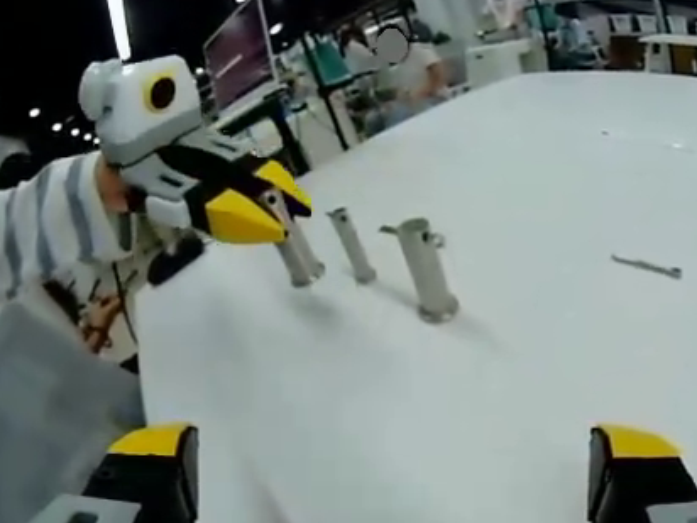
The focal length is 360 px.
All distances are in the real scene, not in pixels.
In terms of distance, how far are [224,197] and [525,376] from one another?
0.621 ft

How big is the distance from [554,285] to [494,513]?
145 millimetres

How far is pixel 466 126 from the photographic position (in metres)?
0.574

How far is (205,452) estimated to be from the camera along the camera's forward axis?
0.195 m

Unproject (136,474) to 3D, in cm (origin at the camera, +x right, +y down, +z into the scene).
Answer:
(-5.7, 5.4, 6.9)

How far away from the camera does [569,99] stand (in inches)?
21.24

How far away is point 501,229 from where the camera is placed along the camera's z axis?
0.897 ft

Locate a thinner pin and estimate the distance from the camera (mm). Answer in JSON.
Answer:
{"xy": [354, 247], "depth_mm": 272}

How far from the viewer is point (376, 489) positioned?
0.458 feet

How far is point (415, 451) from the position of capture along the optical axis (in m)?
0.150

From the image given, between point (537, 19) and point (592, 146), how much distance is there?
377.5 cm

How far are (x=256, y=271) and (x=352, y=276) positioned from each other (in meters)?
0.139

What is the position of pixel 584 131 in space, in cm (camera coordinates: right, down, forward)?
(31.4, -18.2, 38.6)

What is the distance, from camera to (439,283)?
206mm

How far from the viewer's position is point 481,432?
0.469ft

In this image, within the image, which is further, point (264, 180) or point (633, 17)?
point (633, 17)

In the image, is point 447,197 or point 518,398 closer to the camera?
point 518,398

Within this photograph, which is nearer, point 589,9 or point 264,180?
point 264,180
